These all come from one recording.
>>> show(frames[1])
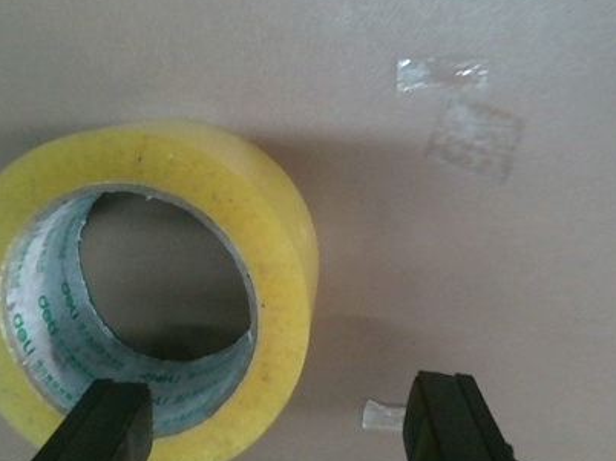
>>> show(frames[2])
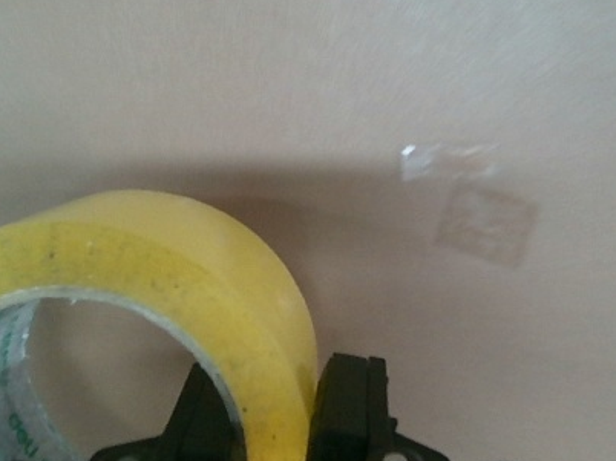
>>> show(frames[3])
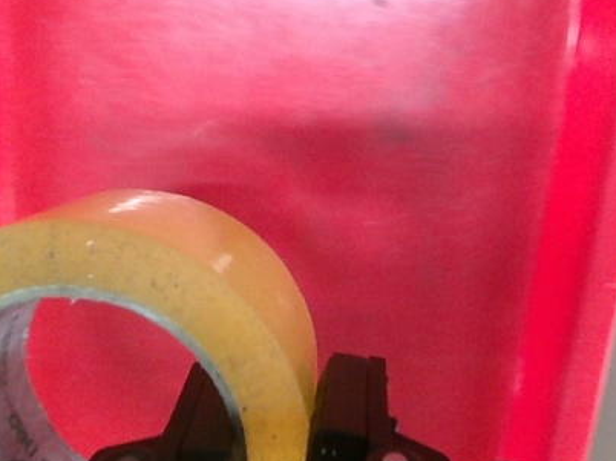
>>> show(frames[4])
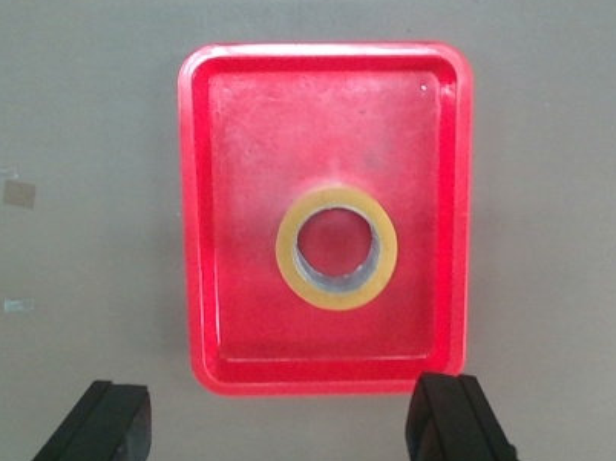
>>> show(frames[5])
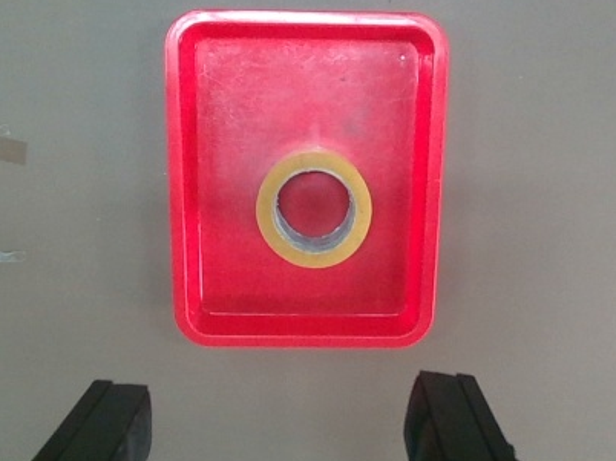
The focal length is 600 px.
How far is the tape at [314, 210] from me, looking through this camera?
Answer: 24.0 inches
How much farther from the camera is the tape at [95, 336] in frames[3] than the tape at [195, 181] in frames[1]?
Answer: 4.0 inches
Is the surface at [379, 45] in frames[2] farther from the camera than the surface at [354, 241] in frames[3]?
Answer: no
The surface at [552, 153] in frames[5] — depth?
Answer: 23.4 inches
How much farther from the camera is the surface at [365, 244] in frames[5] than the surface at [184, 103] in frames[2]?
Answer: 16.6 inches
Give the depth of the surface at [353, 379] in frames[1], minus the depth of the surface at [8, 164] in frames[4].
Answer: -13.6 inches
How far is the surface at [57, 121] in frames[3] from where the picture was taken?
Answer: 9.0 inches
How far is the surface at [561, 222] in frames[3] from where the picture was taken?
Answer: 8.9 inches
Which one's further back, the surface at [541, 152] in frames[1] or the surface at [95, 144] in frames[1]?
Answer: the surface at [541, 152] in frames[1]
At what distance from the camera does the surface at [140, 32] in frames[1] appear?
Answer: 7.8 inches
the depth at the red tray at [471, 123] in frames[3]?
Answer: 8.8 inches
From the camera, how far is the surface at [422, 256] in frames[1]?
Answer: 8.4 inches
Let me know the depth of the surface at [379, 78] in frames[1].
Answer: 7.8 inches
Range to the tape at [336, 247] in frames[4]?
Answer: 23.0 inches
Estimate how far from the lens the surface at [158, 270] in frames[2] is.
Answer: 4.8 inches
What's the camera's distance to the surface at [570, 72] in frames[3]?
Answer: 8.5 inches
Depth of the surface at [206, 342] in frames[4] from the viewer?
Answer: 22.8 inches
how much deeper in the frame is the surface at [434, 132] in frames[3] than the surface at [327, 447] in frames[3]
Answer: 4.2 inches
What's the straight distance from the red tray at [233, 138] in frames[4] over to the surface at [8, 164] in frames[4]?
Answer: 8.6 inches
